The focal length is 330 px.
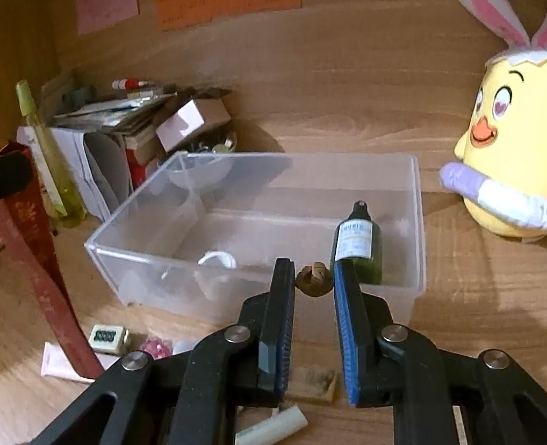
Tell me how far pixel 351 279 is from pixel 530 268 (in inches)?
9.64

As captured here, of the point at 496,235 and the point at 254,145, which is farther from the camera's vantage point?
the point at 254,145

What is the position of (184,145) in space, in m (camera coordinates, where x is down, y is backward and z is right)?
(-0.097, -0.408, -0.116)

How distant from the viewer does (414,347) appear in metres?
0.07

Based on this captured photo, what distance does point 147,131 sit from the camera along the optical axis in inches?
15.70

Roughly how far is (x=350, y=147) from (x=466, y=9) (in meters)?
0.23

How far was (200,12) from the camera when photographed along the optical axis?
36.2 centimetres

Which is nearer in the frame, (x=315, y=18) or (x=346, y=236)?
(x=346, y=236)

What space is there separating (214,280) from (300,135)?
268 mm

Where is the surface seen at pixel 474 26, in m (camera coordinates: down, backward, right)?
(-0.210, -0.265, 0.215)

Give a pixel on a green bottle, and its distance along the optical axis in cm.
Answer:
(358, 246), 24.8 cm

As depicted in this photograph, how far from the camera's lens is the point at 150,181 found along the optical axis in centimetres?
32.3

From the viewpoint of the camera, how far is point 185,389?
2.54 inches

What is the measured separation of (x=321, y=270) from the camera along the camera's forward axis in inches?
5.16

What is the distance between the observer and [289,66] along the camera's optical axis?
374 mm

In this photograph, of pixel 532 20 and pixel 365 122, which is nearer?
pixel 532 20

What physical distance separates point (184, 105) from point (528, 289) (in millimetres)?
416

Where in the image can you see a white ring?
(217, 262)

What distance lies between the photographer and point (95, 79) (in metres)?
0.48
